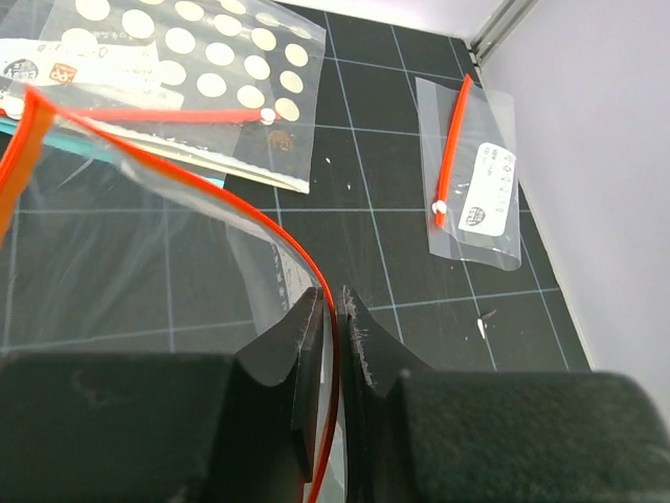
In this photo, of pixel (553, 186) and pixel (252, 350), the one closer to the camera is pixel (252, 350).
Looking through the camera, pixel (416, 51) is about 58.3 cm away.
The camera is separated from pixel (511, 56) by 63.4 cm.
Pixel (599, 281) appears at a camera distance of 51.3 cm.
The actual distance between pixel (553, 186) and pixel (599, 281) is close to 14.4 cm.
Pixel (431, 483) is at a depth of 3.1 cm.
